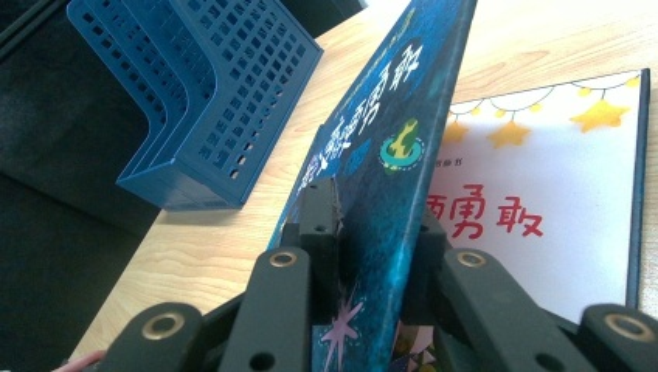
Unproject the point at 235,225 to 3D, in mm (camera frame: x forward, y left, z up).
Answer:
(362, 100, -43)

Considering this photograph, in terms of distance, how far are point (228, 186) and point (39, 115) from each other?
1053mm

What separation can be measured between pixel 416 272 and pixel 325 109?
31.1 centimetres

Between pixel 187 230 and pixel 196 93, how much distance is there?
0.181 meters

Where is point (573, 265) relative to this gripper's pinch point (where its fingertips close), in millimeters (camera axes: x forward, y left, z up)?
(25, -92, -26)

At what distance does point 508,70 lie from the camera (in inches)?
8.65

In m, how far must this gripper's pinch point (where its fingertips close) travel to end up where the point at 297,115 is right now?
0.323

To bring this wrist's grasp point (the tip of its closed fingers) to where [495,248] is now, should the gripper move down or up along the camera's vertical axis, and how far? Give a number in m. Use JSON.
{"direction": "down", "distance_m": 0.024}

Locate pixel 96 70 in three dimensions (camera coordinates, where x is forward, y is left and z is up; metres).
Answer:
(1.132, 0.782, 0.390)

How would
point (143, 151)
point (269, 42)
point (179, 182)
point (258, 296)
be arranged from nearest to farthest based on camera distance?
point (258, 296), point (179, 182), point (269, 42), point (143, 151)

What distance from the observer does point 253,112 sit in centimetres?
40.1

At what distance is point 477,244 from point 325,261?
118mm

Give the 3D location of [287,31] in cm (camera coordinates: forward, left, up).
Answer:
(44.3, 5.3, 20.3)

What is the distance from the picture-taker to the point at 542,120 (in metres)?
0.183

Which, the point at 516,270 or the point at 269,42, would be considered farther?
the point at 269,42

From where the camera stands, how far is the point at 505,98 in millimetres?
209

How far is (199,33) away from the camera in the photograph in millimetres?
358

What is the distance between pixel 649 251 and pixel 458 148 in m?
0.107

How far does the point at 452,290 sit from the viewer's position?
0.221 feet

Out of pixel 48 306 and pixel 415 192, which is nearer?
pixel 415 192

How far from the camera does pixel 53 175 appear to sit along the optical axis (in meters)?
1.048

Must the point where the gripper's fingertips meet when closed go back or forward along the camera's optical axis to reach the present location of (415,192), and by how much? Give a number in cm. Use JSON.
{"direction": "back", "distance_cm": 3.7}

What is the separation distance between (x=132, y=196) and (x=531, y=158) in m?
1.292

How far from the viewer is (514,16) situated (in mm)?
245

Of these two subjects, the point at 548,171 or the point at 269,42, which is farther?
the point at 269,42

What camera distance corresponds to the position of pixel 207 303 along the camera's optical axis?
1.018 ft

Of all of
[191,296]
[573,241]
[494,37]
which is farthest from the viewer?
[191,296]
